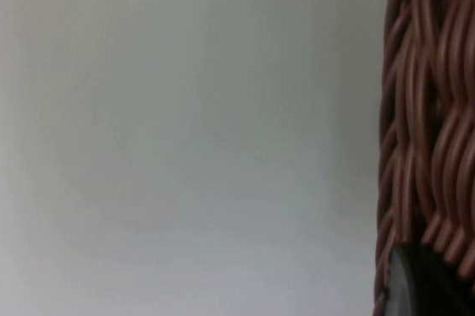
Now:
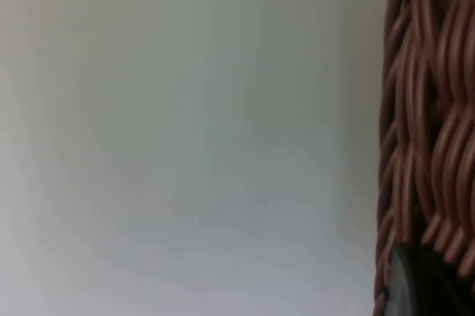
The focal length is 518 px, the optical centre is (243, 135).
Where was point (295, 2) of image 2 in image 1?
out of view
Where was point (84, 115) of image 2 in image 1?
[51, 106]
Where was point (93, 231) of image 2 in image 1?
[61, 225]
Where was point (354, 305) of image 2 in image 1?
[326, 299]
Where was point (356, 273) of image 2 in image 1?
[328, 267]
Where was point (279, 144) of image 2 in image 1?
[253, 137]
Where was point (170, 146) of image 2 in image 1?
[141, 139]
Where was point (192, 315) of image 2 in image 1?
[163, 310]
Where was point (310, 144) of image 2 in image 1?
[283, 137]
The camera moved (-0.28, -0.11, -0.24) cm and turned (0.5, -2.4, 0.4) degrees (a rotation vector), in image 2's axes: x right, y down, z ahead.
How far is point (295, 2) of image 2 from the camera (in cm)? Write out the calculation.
Match in image 1: out of view, so can't triangulate
Estimated depth ~ 28.6 cm
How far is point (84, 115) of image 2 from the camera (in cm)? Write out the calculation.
Match in image 1: (51, 106)
Lens distortion: small
Without the rotation = (51, 106) rotated by (-0.5, 2.4, -0.4) degrees = (75, 112)
Parallax in x = 75 - 84 = -9 px, too small to triangulate
Estimated depth ~ 25.4 cm
